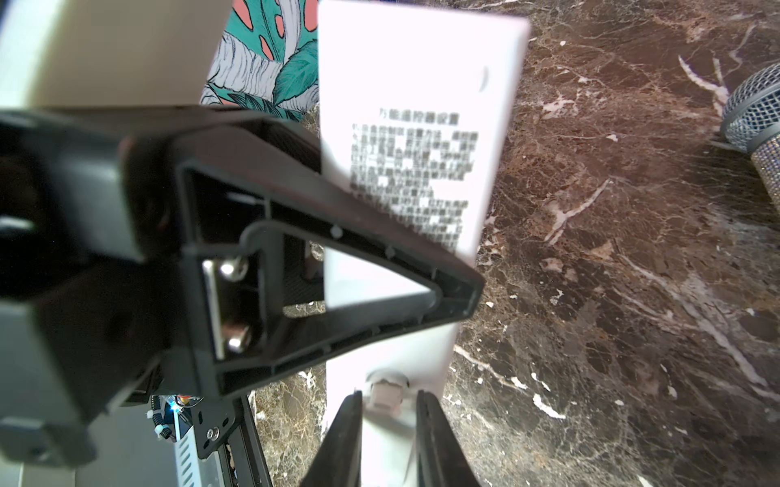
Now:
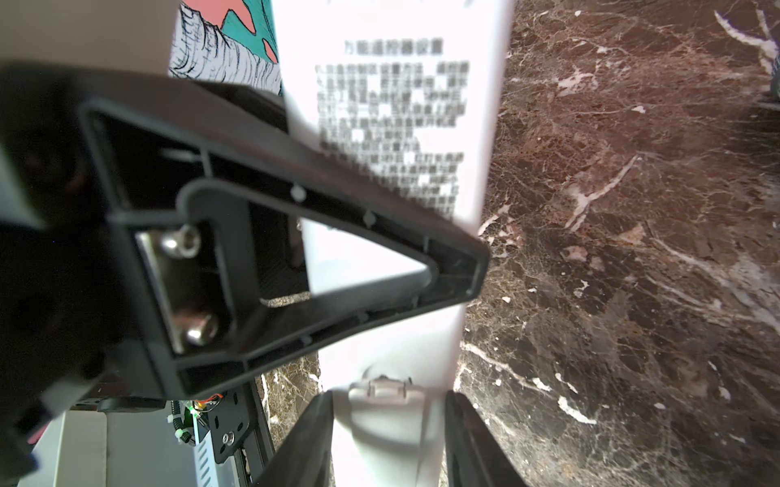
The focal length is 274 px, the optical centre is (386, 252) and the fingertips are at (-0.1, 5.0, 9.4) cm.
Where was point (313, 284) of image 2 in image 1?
[329, 299]
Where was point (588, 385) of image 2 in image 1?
[559, 384]
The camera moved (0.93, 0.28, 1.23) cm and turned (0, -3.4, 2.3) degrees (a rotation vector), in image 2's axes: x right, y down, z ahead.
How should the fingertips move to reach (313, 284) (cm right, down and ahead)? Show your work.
Match in image 1: (329, 299)
Lens distortion: small
With the camera's turn undone = (329, 299) rotated by (0, 3.4, -2.3) degrees = (348, 300)
Disparity in x = 348 − 313 = 35 px
Pixels from centre = 348 − 386 = -38 px
Depth = (focal length × move right − pixels from centre × move ahead) / disparity = (274 × 0.93 − (-38) × 1.23) / 35 = (254.82 − (-46.74)) / 35 = 301.56 / 35 = 8.6 cm
Right of the camera = (x − centre x) × depth / focal length = (313 − 386) × 8.6 / 274 = -2.3 cm
Down from the camera = (y − centre y) × depth / focal length = (284 − 252) × 8.6 / 274 = 1.0 cm
From the fingertips = (right, down, depth) − fingertips = (-2.3, 1.0, 8.6) − (-0.1, 5.0, 9.4) = (-2.2, -4.0, -0.8) cm
Is that point where the fingertips would close? no
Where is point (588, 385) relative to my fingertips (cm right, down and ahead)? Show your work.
Match in image 1: (559, 384)
Lens distortion: small
With the camera's turn undone = (559, 384) rotated by (0, 3.4, -2.3) degrees = (588, 382)
Disparity in y = 382 − 385 = -3 px, too small to triangulate
Estimated depth ≈ 17.8 cm
Right of the camera ≈ 13.2 cm
Down from the camera ≈ 8.1 cm
From the fingertips = (right, down, depth) − fingertips = (13.2, 8.1, 17.8) − (-0.1, 5.0, 9.4) = (13.3, 3.1, 8.4) cm
Is that point where the fingertips would close? no
